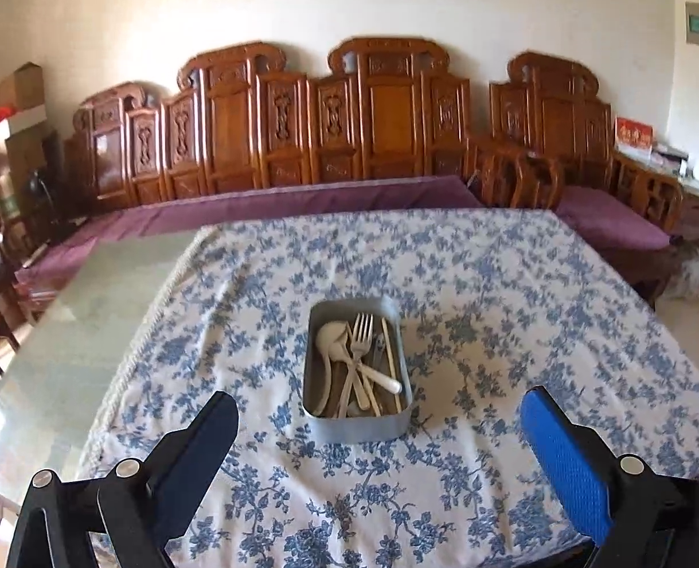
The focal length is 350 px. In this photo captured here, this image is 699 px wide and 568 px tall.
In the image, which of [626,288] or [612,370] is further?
[626,288]

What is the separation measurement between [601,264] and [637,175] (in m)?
1.01

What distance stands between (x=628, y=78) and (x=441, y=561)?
220.5 cm

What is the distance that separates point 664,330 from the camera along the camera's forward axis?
469 mm

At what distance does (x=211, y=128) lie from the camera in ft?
4.63

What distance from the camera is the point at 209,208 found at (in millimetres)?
1366

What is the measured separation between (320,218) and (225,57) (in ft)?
3.43

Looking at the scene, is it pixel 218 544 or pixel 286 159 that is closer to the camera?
pixel 218 544

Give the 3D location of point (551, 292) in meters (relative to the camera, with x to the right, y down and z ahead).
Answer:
(0.384, 0.015, 0.593)

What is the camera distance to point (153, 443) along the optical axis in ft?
1.24

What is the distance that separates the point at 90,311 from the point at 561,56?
2.07 meters

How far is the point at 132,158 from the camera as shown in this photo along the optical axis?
1.45 m

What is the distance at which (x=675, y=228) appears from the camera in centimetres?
102.6

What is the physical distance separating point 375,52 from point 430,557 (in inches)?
63.83

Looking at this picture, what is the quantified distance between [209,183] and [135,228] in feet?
1.32

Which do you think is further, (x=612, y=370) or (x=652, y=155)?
(x=652, y=155)

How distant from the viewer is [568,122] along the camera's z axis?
1.34 metres

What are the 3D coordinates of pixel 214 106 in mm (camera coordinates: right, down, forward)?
(-625, -801, 1374)

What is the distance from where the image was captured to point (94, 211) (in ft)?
5.00

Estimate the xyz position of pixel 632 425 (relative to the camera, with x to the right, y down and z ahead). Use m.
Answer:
(0.380, 0.192, 0.336)

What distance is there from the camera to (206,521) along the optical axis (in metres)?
0.30

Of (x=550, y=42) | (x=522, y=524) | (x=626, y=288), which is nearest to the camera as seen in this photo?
(x=522, y=524)

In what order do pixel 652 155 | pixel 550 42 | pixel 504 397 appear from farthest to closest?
pixel 652 155
pixel 550 42
pixel 504 397
